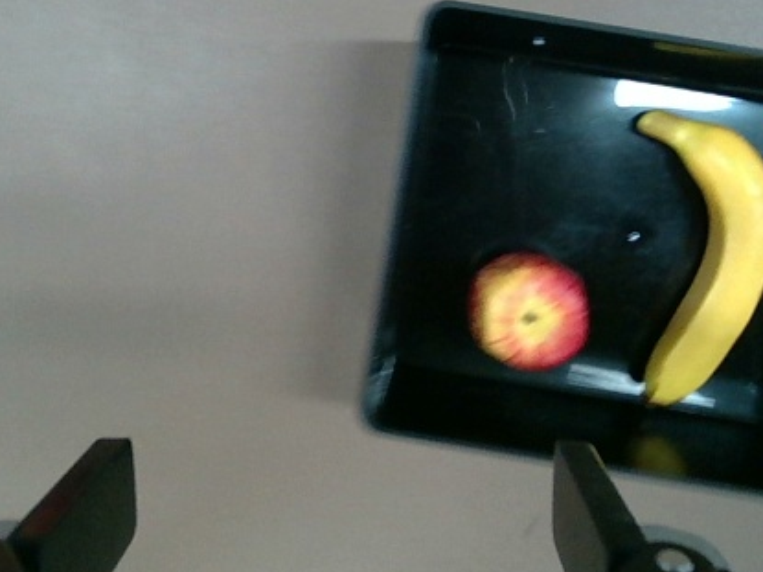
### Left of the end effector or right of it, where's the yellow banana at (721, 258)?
Right.

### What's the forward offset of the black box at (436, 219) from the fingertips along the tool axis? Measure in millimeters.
~324 mm.

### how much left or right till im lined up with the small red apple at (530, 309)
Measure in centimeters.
Right: 9.4 cm.

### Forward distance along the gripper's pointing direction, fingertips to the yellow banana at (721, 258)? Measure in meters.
~0.277 m.

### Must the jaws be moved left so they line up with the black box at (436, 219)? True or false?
False.

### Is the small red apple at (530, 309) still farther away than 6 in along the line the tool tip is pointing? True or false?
True.

